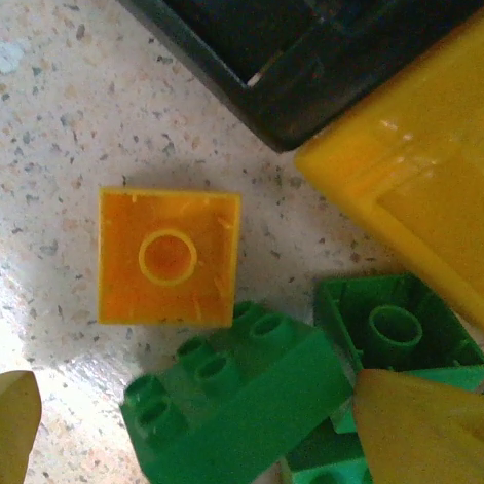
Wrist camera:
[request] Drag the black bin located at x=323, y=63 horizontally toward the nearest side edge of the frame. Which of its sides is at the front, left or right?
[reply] Right
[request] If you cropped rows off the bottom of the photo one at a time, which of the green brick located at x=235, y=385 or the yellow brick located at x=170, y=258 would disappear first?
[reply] The green brick
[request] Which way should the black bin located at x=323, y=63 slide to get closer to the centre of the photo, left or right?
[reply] Left
